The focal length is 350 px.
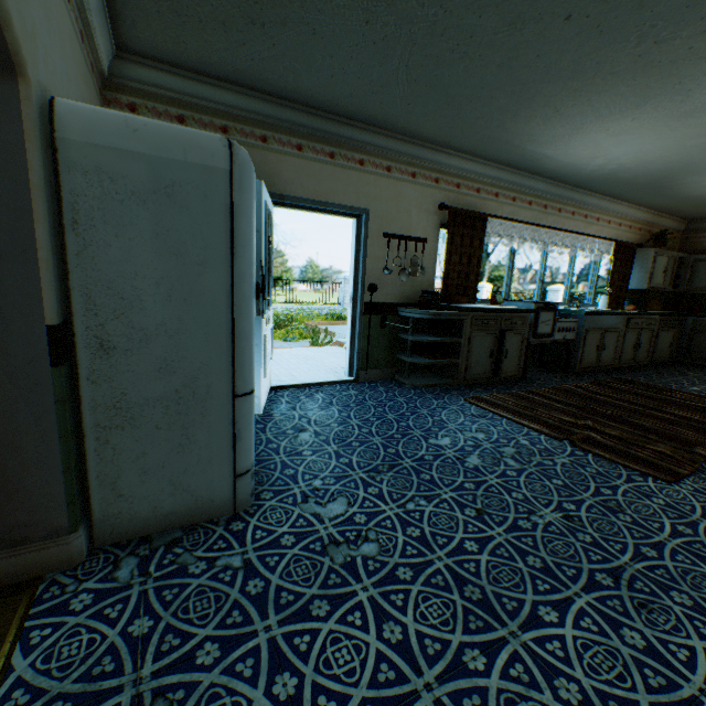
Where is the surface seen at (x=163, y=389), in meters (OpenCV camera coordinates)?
(-0.94, 0.18, 1.76)

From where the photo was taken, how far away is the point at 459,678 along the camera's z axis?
49.4 inches

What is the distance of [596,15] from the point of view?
237 centimetres

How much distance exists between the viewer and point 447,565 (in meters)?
1.77

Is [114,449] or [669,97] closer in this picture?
[114,449]

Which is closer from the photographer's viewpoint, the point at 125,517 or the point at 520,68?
the point at 125,517

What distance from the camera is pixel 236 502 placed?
2062 mm

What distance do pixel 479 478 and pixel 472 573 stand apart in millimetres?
956

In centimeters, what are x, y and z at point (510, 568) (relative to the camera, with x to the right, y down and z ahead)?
(79, 108, 177)

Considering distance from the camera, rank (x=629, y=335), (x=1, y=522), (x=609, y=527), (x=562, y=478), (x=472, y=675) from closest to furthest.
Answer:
(x=472, y=675), (x=1, y=522), (x=609, y=527), (x=562, y=478), (x=629, y=335)

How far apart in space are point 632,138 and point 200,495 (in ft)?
18.8

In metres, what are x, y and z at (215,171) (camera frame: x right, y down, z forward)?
(-0.65, -0.86, 1.68)

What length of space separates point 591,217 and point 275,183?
6.14 metres

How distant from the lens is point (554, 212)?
6.21 m

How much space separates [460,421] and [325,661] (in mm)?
2732

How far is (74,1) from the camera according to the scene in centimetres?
209

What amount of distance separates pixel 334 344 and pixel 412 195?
375 cm

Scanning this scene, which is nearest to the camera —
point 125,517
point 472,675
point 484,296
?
point 472,675

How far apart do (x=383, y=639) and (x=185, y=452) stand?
126cm

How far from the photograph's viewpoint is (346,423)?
3498 millimetres

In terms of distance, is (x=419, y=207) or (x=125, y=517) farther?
(x=419, y=207)

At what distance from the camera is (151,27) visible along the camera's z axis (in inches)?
107

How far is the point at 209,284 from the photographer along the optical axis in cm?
176
